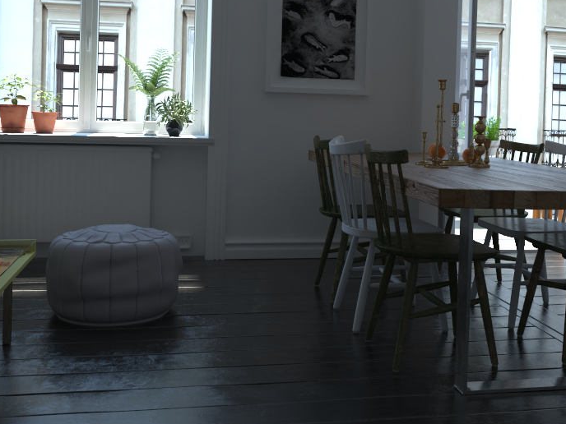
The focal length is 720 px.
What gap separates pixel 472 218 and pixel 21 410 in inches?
61.7

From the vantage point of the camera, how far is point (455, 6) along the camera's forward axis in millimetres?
4506

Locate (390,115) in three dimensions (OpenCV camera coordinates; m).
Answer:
(0.71, -0.64, 4.75)

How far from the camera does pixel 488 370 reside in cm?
278

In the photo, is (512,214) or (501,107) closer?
(512,214)

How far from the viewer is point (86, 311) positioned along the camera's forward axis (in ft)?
10.6

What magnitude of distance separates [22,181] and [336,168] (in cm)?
216

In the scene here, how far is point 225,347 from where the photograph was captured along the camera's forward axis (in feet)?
9.84

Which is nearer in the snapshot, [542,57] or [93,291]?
[93,291]

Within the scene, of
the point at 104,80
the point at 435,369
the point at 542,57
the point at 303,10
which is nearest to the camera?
the point at 435,369

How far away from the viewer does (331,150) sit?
3.26 metres

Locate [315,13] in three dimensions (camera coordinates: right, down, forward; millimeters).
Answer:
(208, -1282, 4573)

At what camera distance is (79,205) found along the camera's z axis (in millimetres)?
4539

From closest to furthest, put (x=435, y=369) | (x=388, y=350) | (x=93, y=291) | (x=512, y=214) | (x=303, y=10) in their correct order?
(x=435, y=369) → (x=388, y=350) → (x=93, y=291) → (x=512, y=214) → (x=303, y=10)

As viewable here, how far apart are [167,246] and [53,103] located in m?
2.03

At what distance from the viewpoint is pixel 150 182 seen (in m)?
4.59

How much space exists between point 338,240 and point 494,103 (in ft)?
32.0

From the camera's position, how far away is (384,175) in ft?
9.54

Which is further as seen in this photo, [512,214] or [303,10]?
[303,10]

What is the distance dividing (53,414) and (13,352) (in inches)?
25.6

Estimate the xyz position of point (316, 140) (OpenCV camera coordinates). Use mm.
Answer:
(173, -368, 3734)

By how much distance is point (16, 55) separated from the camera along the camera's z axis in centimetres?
479

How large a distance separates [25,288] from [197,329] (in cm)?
115
